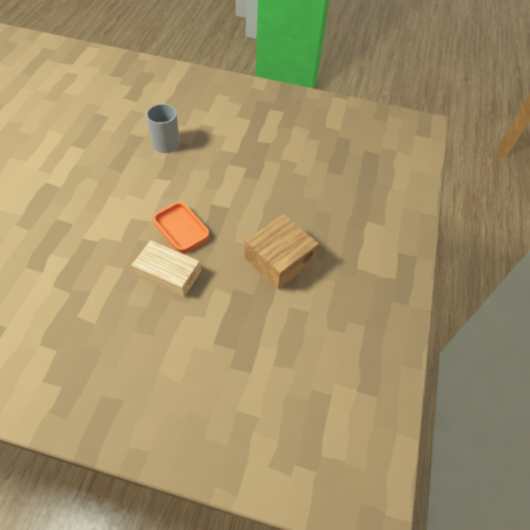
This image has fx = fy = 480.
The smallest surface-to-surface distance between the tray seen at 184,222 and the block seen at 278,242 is 61 millimetres.
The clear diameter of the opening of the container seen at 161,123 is 43 millimetres.
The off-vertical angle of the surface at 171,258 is 90°.
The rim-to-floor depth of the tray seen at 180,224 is 8 millimetres.
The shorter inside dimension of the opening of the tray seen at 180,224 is 47 millimetres.
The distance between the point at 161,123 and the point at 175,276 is 259 millimetres.
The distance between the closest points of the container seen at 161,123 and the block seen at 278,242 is 234 millimetres.
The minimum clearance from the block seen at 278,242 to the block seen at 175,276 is 64 millimetres.
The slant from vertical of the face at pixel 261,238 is 90°.
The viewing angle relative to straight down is 34°.
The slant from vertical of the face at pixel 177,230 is 90°.
